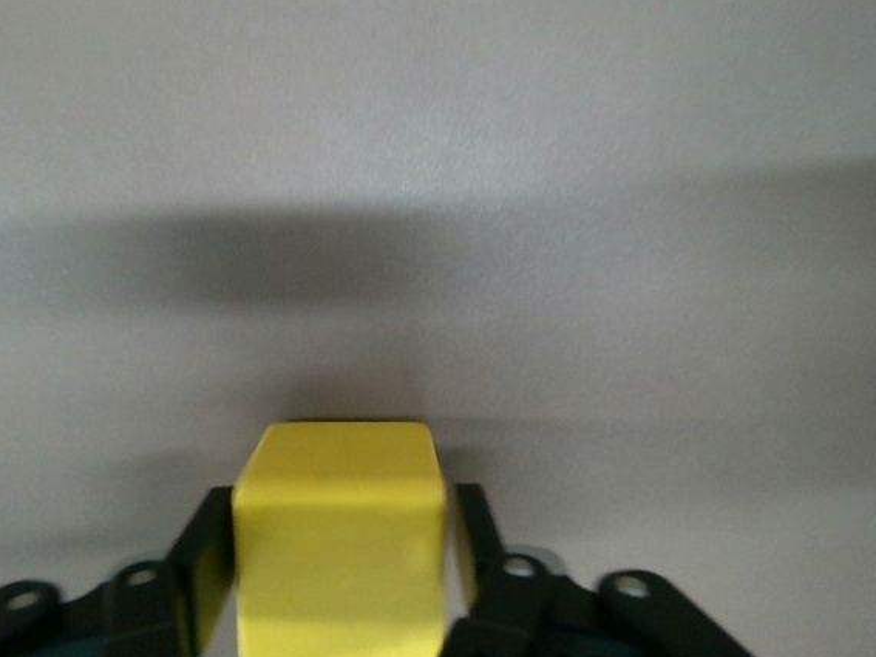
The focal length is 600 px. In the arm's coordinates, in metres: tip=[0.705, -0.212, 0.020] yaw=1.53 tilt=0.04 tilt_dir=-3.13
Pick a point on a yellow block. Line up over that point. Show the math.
Yellow block: pixel (336, 540)
Spot straight below the gripper: (345, 512)
Gap right in the image ≈ 0.000 m
Gap up in the image ≈ 0.006 m, after correcting for the viewing angle (in raw pixels, the point is below the landing spot)
Image right, in the arm's axes = (cos(yaw), sin(yaw)) = (cos(1.53), sin(1.53)) = (0.041, 0.999)
Image up, in the arm's axes = (-sin(yaw), cos(yaw)) = (-0.999, 0.041)
Move = gap right · image right + gap up · image up = 0.000 · (0.041, 0.999) + 0.006 · (-0.999, 0.041) = (-0.006, 0.000) m
Goal = tip + move = (0.705, -0.212) + (-0.006, 0.000) = (0.699, -0.212) m
Distance to move = √((-0.006)² + 0.000²) = 0.006 m
Lined up to begin with (within 0.02 m)? 0.006 < 0.02, so yes
